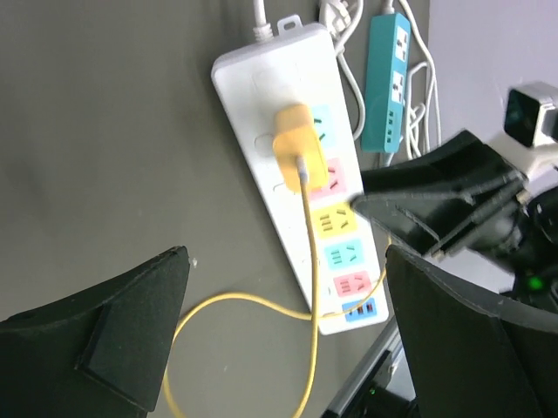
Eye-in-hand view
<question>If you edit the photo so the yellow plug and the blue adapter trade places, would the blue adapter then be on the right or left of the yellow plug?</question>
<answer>Left</answer>
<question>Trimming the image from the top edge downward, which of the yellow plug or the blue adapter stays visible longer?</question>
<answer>The yellow plug</answer>
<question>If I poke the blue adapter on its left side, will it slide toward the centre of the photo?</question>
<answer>No</answer>
